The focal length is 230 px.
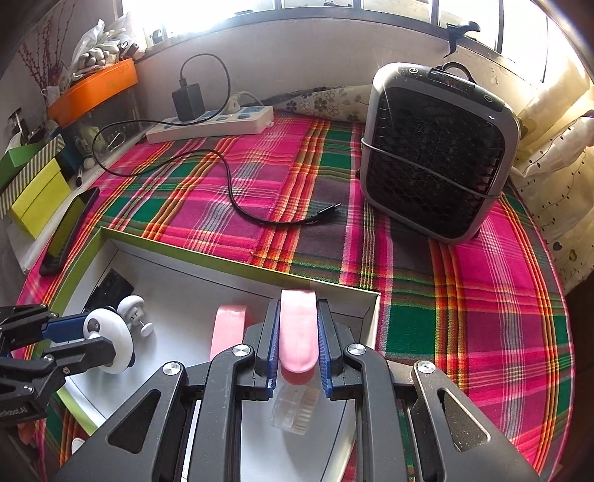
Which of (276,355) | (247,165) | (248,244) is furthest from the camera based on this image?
(247,165)

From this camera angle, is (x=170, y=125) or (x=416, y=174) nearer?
(x=416, y=174)

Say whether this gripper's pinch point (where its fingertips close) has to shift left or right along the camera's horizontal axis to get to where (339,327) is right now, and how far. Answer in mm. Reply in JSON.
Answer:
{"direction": "right", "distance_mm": 18}

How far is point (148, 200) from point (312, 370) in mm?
260

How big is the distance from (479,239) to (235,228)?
0.238 metres

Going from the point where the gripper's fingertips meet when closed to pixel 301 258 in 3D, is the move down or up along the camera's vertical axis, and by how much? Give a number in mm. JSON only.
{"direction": "up", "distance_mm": 29}

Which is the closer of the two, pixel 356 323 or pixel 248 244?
pixel 356 323

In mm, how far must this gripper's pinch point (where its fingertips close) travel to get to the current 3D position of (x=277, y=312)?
24

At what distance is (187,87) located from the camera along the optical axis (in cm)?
29.2

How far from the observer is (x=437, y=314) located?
0.136m

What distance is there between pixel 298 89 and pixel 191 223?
332mm

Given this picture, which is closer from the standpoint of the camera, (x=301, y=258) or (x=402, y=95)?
(x=402, y=95)

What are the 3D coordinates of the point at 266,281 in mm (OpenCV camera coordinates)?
(-17, 20, 134)

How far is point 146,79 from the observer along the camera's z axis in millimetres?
354

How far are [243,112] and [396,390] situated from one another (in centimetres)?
40.3

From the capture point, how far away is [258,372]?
7.2 cm

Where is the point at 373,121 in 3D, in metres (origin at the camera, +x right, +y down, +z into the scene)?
(0.057, -0.093, 0.141)

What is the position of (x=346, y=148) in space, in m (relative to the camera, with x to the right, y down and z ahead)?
(0.069, -0.135, 0.280)

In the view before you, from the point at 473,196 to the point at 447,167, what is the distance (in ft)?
0.092

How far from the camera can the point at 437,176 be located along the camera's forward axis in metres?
0.133

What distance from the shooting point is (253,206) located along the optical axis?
0.687 ft

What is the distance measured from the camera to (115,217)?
0.223 metres

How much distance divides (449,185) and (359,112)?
247 millimetres

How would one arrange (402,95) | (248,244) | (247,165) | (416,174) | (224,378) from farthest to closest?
(247,165), (248,244), (416,174), (402,95), (224,378)

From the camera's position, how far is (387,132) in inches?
5.49

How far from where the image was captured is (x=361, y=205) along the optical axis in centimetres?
20.5

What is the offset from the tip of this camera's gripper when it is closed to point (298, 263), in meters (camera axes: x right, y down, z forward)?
(0.002, -0.026, 0.040)
